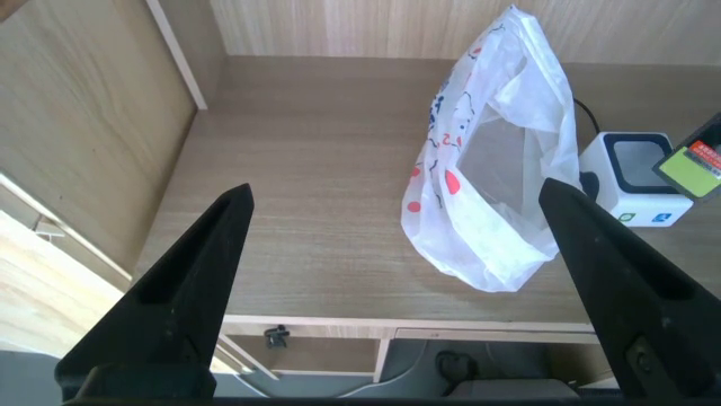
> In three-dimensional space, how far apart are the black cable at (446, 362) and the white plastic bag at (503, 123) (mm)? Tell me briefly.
Best guess: 720 millimetres.
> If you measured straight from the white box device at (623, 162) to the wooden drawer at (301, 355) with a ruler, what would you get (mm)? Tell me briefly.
It's about 786 millimetres.
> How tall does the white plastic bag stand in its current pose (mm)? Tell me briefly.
It's 146 millimetres tall.
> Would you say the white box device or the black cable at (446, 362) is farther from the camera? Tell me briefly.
Looks like the black cable.
